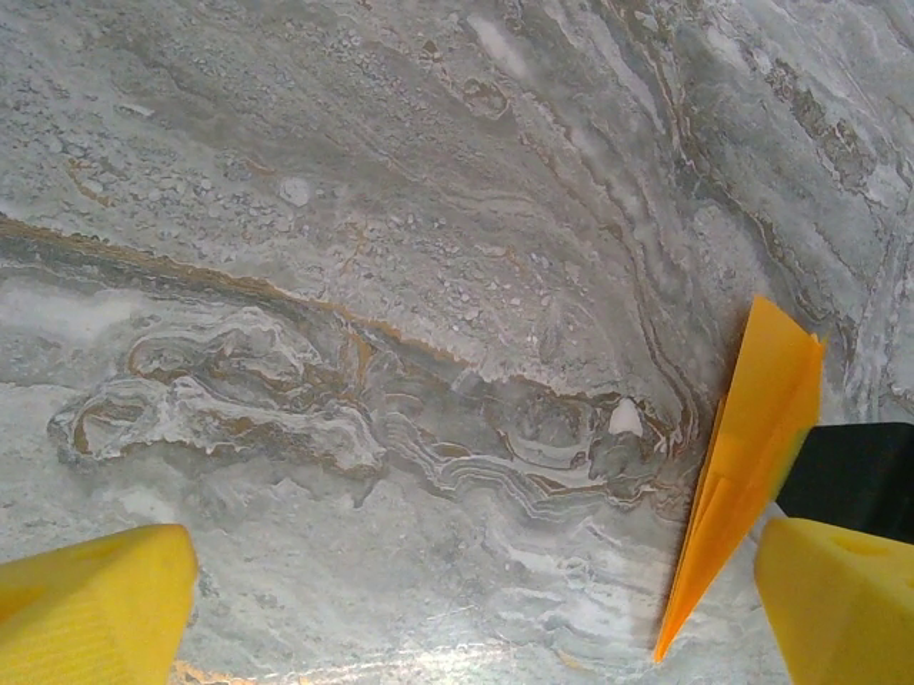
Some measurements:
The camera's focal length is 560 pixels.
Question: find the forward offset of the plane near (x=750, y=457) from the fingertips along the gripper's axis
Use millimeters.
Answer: 176

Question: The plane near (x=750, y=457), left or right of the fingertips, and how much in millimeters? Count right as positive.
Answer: +151

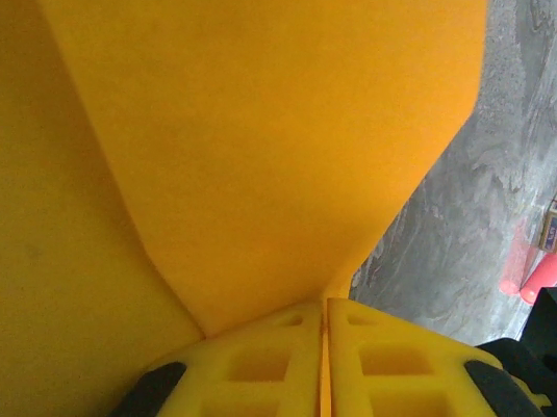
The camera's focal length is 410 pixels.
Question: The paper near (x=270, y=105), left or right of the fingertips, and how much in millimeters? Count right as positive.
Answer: -9

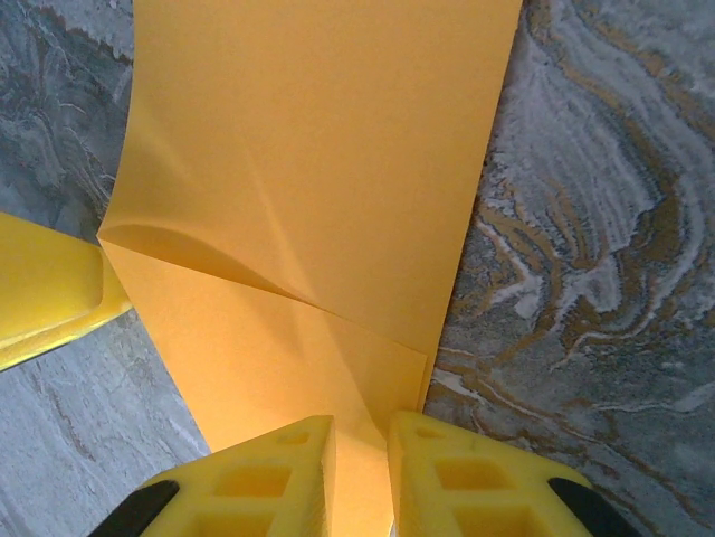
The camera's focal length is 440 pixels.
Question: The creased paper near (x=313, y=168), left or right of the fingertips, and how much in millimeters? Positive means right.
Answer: -11

